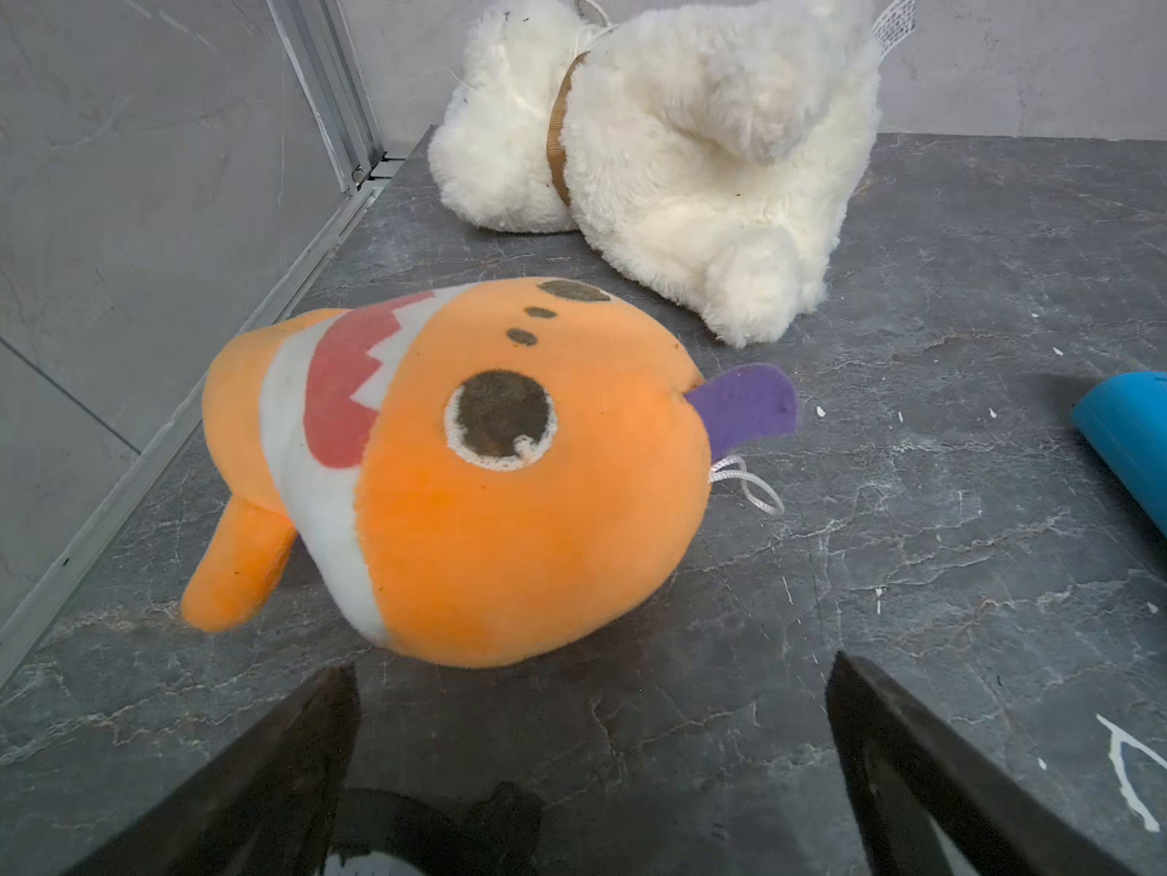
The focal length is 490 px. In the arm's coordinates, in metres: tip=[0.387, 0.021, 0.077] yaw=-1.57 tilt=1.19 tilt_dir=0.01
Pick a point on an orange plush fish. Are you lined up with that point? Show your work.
Orange plush fish: at (486, 486)
Where the gripper would land if lowered straight down: (603, 756)
Error right in the picture: about -0.021 m
Error up in the picture: about 0.030 m
Picture right, in the arm's axes = (cos(yaw), sin(yaw)) = (cos(-1.57), sin(-1.57)) = (0.001, -1.000)
Picture up, in the arm's axes = (-sin(yaw), cos(yaw)) = (1.000, 0.001)
Move = error right * picture right + error up * picture up = -0.021 * (0.001, -1.000) + 0.030 * (1.000, 0.001) = (0.030, 0.021) m
New position = tip + move = (0.387, 0.021) + (0.030, 0.021) = (0.417, 0.042) m
Length of the move = sqrt(0.030^2 + 0.021^2) = 0.037 m
Lined up (within 0.02 m)? 0.037 >= 0.02, so no
